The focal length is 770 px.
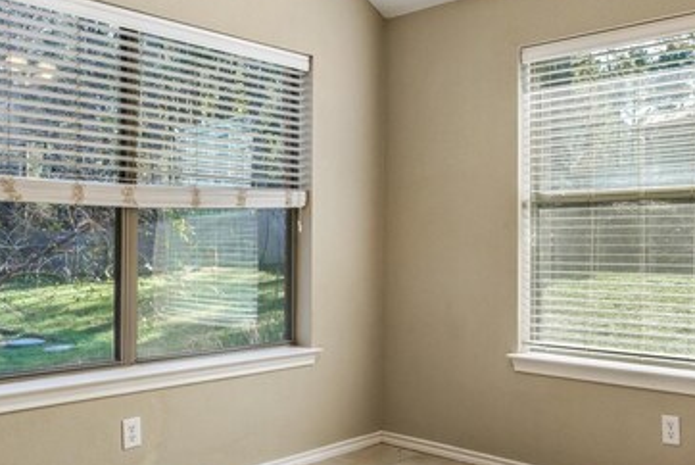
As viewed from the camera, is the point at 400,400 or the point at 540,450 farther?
the point at 400,400

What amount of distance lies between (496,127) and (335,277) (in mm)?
1114

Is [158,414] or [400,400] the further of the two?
[400,400]

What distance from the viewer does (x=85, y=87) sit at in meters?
3.14

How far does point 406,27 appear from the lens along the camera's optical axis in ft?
13.5

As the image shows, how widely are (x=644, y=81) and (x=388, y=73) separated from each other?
1.49 m

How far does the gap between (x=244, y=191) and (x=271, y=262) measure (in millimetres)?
422

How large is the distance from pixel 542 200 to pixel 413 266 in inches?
32.9

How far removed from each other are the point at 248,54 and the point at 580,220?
1.70 m

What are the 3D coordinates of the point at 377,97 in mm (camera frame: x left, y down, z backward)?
(-168, -732, -4199)

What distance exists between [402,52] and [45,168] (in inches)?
76.4

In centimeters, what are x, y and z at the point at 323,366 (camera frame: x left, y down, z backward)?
(12, 68, -392)

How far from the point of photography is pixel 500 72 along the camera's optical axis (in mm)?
3668

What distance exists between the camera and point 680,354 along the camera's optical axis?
3016 millimetres

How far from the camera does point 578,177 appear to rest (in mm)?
3375

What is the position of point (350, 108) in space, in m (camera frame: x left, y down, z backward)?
(-0.02, -0.64, -4.07)

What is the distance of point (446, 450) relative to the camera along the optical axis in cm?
387

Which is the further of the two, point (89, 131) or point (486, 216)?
point (486, 216)

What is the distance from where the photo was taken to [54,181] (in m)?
3.03

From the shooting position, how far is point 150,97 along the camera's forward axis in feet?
10.9

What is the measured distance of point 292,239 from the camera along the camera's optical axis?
3.92 metres
